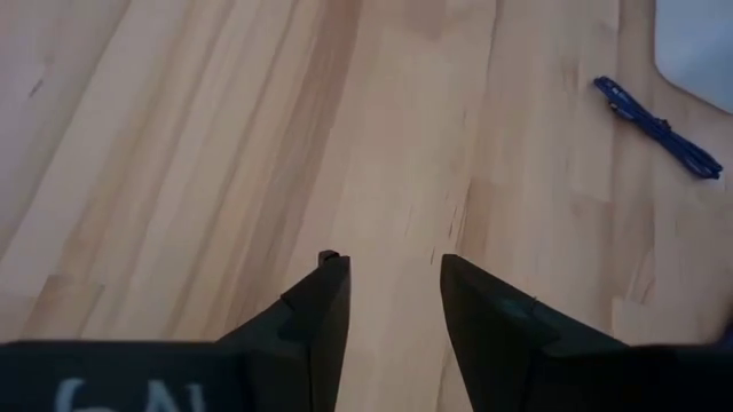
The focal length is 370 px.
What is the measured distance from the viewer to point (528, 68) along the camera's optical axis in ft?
1.074

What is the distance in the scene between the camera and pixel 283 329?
0.207 ft

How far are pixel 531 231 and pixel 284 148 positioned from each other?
0.197 metres

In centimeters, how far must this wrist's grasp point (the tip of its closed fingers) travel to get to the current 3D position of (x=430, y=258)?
15.3

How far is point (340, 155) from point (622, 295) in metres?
0.255

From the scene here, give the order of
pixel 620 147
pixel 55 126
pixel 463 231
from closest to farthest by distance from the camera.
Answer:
pixel 55 126, pixel 463 231, pixel 620 147

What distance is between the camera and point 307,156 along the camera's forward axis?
25.0 centimetres

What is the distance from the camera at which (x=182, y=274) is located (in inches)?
8.33

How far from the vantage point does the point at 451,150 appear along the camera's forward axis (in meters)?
0.284

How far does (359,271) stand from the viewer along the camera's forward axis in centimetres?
24.2

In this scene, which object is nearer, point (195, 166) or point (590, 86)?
point (195, 166)

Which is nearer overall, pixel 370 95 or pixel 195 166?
pixel 195 166

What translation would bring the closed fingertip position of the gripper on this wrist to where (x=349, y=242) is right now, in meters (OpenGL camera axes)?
(-0.023, -0.002, -0.135)

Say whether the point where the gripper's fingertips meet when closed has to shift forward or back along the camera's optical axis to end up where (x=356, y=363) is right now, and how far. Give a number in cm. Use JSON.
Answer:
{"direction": "forward", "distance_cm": 11.9}

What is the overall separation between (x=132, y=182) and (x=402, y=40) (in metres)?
0.218

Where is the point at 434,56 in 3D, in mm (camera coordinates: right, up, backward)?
(53, 124, -300)

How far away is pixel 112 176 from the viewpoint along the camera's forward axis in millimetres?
212

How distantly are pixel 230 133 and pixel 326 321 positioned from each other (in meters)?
0.201

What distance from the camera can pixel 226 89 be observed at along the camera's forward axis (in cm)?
24.4

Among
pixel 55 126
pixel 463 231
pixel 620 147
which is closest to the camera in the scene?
pixel 55 126

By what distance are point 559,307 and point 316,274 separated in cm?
25.6

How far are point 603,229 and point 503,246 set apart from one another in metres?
0.102

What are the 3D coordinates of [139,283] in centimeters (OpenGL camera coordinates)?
(-12.7, -4.1, -20.4)

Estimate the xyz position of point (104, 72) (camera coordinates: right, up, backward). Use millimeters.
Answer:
(-162, 84, -224)

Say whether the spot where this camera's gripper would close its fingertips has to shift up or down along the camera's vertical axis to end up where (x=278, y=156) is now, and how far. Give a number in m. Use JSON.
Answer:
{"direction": "up", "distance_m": 0.054}

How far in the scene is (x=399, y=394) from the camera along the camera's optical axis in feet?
0.760

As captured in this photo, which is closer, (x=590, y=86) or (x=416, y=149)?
(x=416, y=149)
